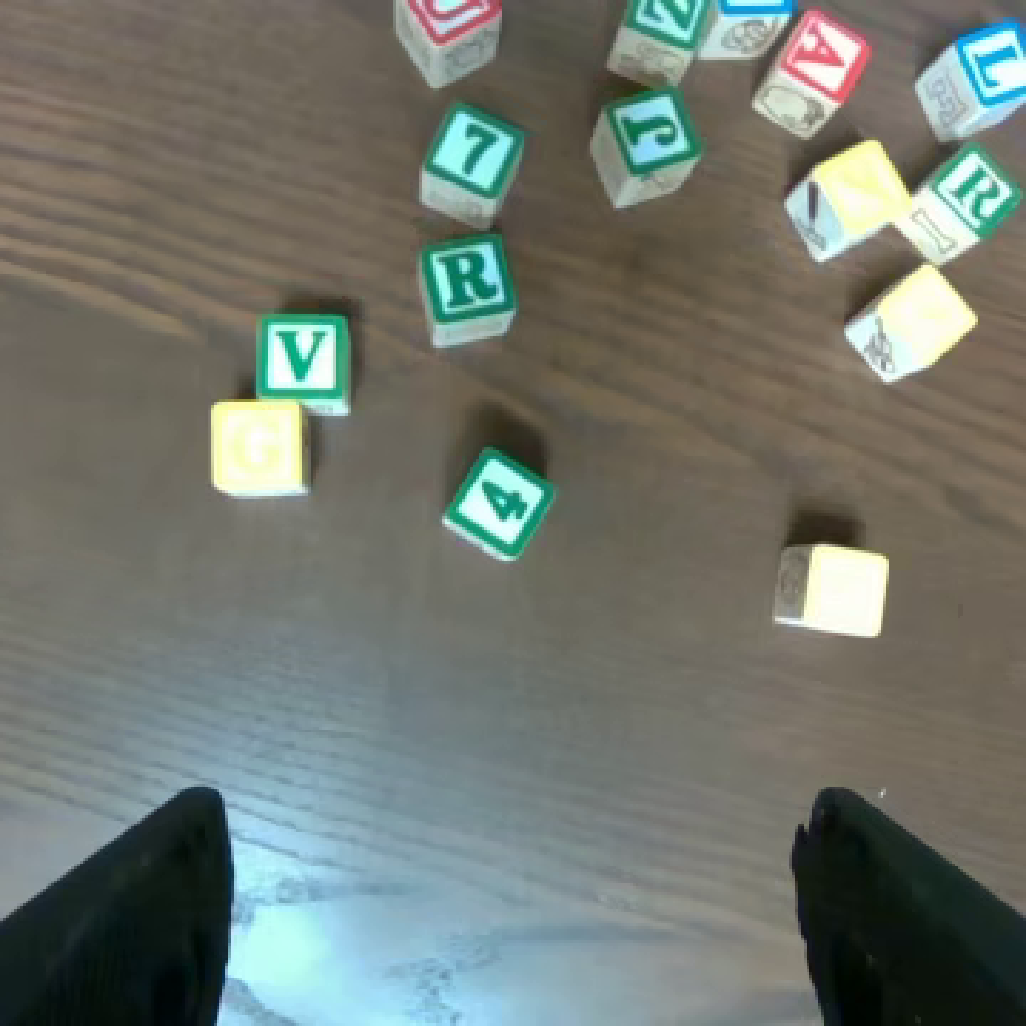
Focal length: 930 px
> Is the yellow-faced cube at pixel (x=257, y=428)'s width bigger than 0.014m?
Yes
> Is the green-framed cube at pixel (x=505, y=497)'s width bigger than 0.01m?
Yes
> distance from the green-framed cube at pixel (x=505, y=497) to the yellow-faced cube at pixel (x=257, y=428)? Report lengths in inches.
About 3.5in
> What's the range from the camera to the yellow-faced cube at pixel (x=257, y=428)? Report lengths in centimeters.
About 32.0cm
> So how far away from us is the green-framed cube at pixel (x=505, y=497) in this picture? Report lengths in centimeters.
About 32.8cm
